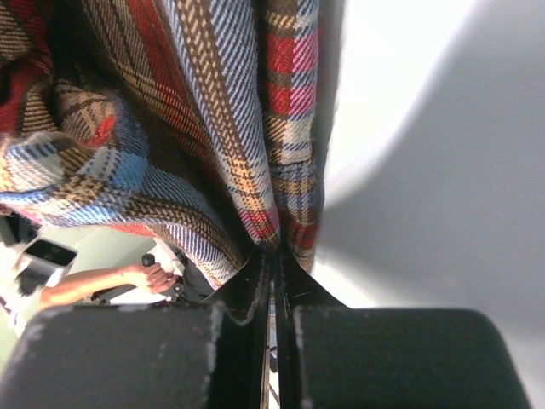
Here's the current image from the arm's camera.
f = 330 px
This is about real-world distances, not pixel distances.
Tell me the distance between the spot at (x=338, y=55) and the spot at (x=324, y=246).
~8.8 centimeters

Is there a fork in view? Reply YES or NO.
NO

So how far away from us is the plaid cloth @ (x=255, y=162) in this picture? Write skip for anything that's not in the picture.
~9.8 centimeters

